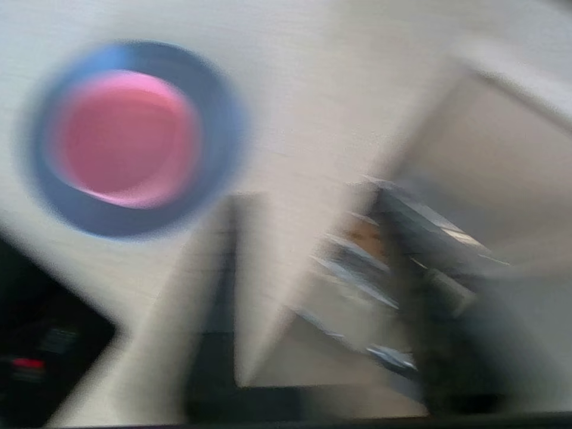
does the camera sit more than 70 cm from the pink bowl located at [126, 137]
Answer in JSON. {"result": false}
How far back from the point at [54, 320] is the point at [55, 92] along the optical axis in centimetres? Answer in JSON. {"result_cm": 5.5}
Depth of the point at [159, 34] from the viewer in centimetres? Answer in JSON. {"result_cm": 41.5}
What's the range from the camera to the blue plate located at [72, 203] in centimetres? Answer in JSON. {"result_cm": 35.4}
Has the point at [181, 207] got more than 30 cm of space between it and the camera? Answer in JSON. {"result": true}
